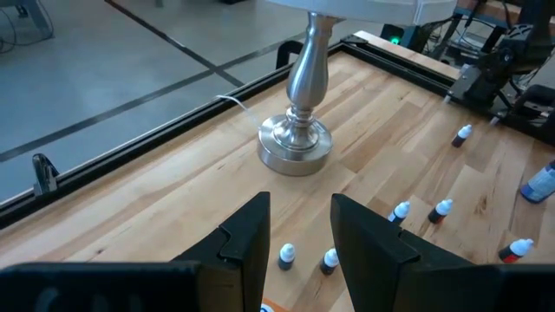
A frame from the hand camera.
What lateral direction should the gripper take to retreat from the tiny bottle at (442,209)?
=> left
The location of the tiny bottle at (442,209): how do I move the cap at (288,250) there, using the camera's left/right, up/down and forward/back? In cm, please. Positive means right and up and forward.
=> +23.0, +3.4, +7.7
